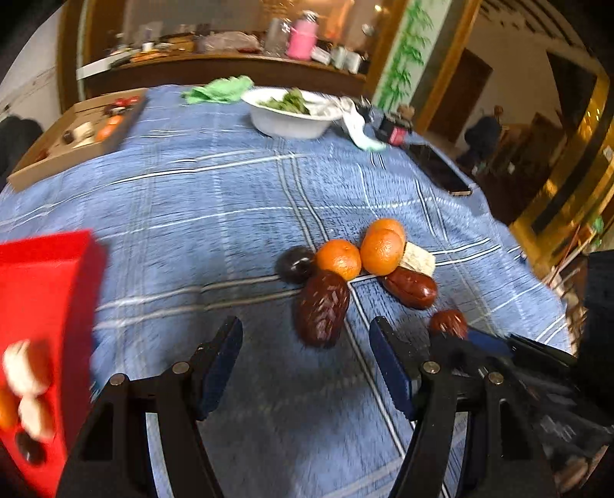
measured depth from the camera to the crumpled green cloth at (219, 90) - 37.2 cm
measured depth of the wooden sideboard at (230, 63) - 53.1 cm
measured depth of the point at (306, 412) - 11.7 cm
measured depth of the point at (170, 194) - 19.5 cm
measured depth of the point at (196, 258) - 16.3 cm
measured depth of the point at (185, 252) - 16.3 cm
